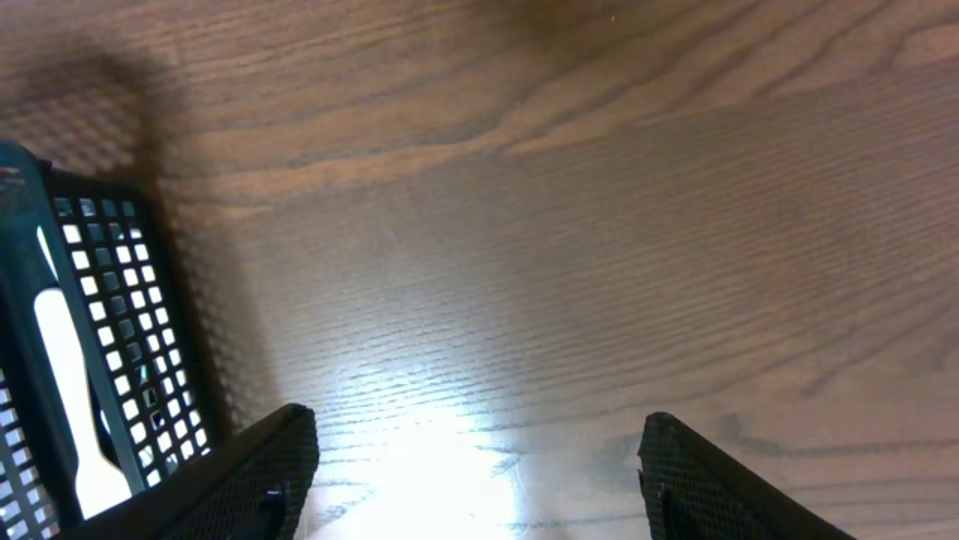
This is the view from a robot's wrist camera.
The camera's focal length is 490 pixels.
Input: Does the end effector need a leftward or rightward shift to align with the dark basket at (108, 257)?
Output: Left for the dark basket.
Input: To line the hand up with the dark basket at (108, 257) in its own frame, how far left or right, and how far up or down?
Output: The gripper should go 18.1 cm to the left and 2.2 cm down.
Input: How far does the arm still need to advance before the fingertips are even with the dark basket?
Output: It's 14.4 cm.
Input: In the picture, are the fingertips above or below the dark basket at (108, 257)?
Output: The fingertips appear below the dark basket at (108, 257) in the picture.
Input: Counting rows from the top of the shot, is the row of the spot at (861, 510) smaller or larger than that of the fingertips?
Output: The row number is larger for the spot at (861, 510).
